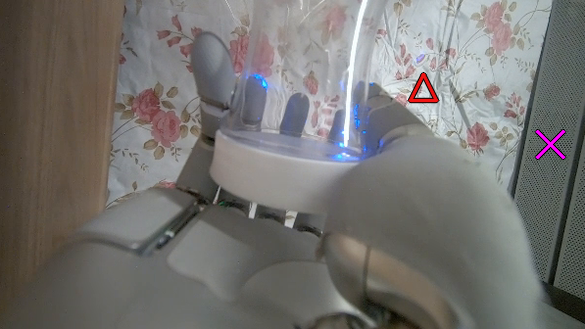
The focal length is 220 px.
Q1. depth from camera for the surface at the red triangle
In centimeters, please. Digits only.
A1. 47.2

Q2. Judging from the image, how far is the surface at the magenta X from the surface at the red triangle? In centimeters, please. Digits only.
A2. 99.1

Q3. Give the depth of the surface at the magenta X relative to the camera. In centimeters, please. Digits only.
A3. 97.0

